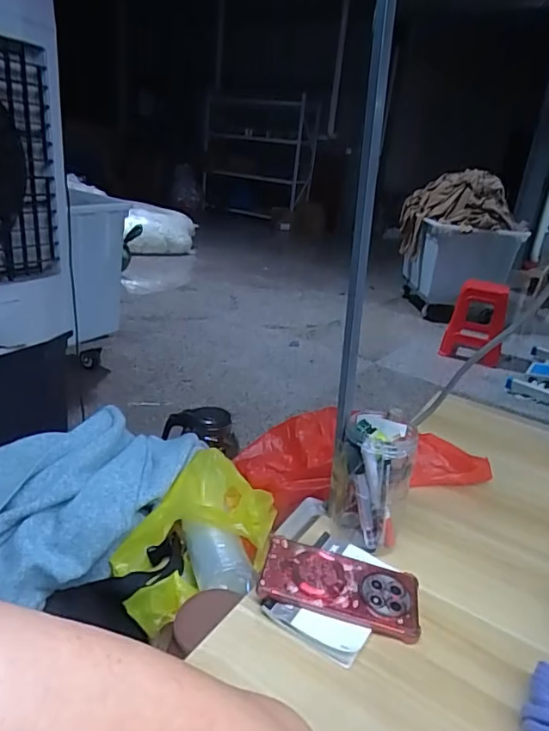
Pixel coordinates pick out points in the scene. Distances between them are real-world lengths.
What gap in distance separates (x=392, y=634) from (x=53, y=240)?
4.860ft

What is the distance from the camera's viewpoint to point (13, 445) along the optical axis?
74.3cm

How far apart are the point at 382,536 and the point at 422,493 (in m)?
0.136

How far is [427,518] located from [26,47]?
1470 mm

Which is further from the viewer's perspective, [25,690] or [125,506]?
[125,506]

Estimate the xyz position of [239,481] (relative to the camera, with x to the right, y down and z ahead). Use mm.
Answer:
(-52, 172, 761)

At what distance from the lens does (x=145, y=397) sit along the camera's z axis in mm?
2327

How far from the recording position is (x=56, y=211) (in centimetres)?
153.9

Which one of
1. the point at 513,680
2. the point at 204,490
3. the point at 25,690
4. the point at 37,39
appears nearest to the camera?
the point at 25,690

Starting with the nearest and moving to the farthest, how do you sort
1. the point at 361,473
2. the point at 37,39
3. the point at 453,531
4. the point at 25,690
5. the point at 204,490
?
the point at 25,690 < the point at 361,473 < the point at 453,531 < the point at 204,490 < the point at 37,39

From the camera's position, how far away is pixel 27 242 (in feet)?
4.894

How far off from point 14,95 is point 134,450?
110.1 cm

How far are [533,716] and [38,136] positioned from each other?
1.641 metres

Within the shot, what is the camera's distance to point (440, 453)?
769 millimetres

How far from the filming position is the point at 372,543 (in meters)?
0.607

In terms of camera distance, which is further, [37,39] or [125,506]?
[37,39]

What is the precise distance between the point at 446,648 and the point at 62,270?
59.47 inches

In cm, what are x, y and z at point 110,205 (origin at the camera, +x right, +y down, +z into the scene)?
(-71.7, -69.8, 224.2)

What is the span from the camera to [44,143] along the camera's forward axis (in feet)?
4.836

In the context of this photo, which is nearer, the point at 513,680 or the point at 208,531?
the point at 513,680

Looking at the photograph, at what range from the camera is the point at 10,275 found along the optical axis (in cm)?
147.6

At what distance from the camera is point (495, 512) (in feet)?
2.325

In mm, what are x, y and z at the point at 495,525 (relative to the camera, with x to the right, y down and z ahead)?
(294, 213, 684)
